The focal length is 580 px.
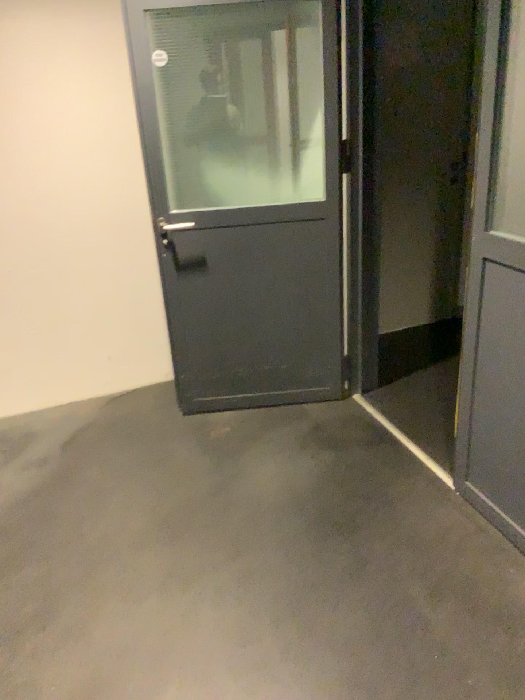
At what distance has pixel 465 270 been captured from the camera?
1983 mm

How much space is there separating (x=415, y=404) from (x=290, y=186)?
50.0 inches

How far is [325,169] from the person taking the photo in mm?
2611

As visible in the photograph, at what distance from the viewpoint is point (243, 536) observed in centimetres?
218

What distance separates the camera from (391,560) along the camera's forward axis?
201 centimetres

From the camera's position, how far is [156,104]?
2.48 meters

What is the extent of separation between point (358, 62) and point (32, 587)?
2.44 metres

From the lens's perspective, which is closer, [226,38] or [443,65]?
[226,38]

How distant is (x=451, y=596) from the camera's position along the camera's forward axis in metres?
1.85

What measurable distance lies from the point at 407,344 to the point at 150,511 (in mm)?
2027

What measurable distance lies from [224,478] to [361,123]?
5.57 feet

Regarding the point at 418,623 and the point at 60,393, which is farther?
the point at 60,393

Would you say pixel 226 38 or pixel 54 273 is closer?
pixel 226 38

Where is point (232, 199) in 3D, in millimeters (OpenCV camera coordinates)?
(-131, -649, 2654)

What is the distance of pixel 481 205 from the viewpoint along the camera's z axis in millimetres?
1832

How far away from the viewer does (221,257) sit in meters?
2.73

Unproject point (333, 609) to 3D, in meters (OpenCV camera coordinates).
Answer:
(0.23, 0.84, 1.83)

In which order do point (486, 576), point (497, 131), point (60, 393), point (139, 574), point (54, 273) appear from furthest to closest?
1. point (60, 393)
2. point (54, 273)
3. point (139, 574)
4. point (486, 576)
5. point (497, 131)

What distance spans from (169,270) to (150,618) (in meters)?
1.50

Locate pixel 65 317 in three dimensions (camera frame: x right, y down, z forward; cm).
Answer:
(-105, -13, 313)

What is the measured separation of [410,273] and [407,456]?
161cm

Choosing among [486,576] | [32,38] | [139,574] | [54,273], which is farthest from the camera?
[54,273]

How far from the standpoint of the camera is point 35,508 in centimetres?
244
